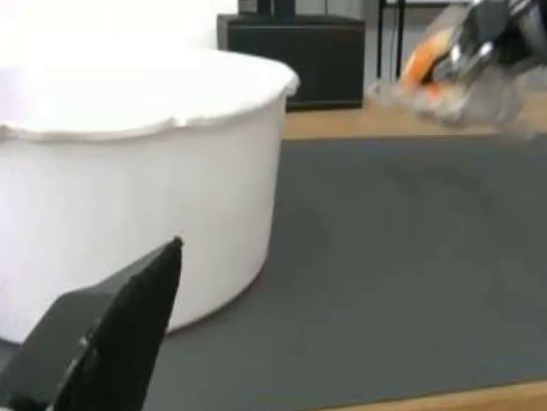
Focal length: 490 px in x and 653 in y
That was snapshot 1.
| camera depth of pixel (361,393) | 24.6 centimeters. |
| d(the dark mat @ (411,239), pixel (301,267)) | 9.7 centimeters. |
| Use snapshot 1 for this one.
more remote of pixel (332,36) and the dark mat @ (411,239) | Pixel (332,36). |
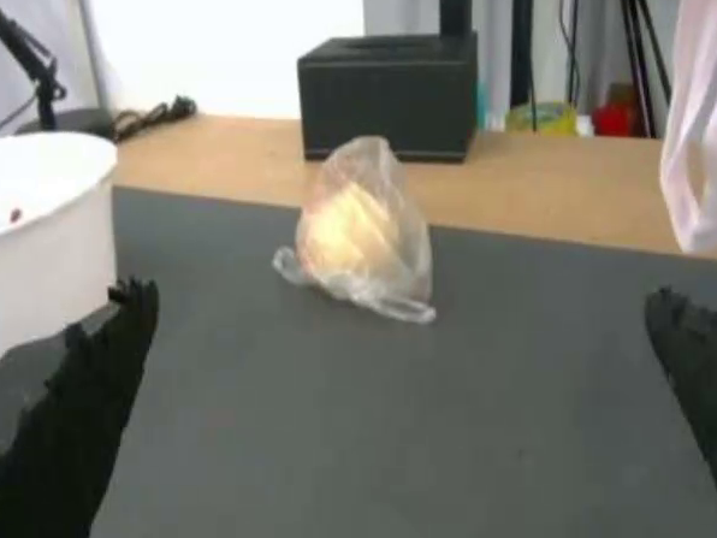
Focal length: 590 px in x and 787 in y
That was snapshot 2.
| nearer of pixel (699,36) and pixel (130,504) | Pixel (699,36). |
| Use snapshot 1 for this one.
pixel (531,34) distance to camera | 39.2 centimeters. |
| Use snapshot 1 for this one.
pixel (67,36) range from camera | 83.6 centimeters. |
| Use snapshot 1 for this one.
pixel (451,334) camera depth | 28.0 centimeters. |
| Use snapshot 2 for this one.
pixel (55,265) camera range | 39.5 centimeters. |
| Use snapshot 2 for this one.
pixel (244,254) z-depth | 55.0 centimeters. |
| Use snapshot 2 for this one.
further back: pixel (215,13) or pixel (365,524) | Pixel (215,13). |
